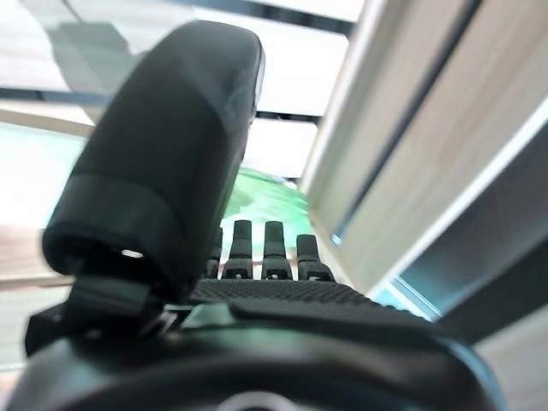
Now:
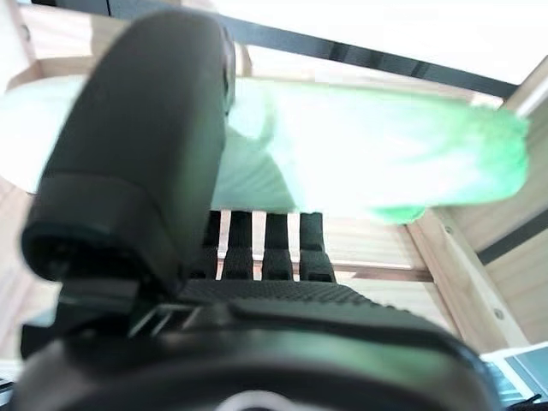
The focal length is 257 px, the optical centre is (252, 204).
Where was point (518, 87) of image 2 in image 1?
[324, 118]
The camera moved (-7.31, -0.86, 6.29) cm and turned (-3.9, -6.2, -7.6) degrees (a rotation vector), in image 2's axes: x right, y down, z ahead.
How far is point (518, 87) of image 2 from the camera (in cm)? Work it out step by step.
Match in image 1: (324, 118)
Lens distortion: small
Corrected for the turn = (324, 118) rotated by (3.9, 6.2, 7.6) degrees = (370, 107)
Disparity in x = 370 - 518 = -148 px
Pixels from centre = 370 - 252 = 118 px
Depth = (focal length · move right - pixels from centre · move ahead) / disparity = (257 · (-7.31) - 118 · 6.29) / (-148) = (-1878.67 - 742.22) / (-148) = -2620.89 / (-148) = 17.7 cm
